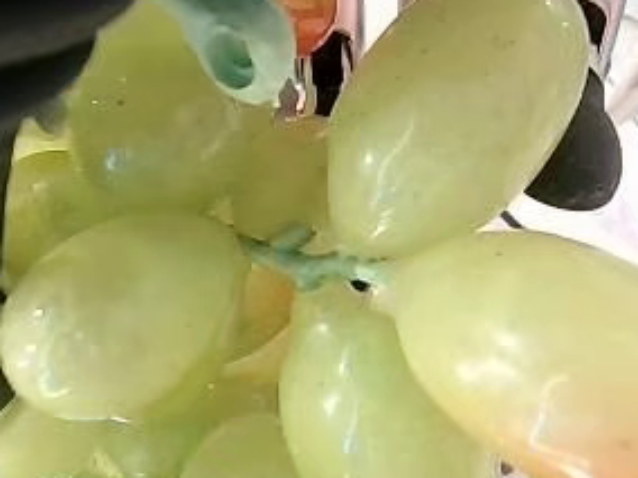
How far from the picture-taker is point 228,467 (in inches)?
3.74

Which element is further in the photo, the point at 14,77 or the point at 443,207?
the point at 443,207

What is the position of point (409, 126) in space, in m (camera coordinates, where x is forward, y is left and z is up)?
(0.082, -0.011, 0.013)

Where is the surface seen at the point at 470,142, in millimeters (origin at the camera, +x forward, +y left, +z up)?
(83, -18, 11)

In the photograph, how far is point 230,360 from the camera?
10.2 centimetres

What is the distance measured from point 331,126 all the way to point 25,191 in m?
0.039

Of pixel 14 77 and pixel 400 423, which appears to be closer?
pixel 14 77

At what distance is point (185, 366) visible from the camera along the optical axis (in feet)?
0.297

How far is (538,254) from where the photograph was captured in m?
0.082

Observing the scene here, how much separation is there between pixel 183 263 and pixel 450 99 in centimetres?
3.9

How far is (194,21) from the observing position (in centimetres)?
8.2

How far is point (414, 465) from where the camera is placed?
0.082 meters

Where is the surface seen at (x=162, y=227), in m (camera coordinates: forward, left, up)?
(0.091, 0.020, 0.001)

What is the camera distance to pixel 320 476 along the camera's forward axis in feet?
0.281

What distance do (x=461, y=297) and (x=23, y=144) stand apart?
5.8cm

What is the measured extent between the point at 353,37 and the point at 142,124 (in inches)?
2.84

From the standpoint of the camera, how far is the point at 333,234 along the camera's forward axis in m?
0.095

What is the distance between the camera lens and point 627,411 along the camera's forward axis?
7.2cm

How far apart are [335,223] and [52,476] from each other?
4.9cm
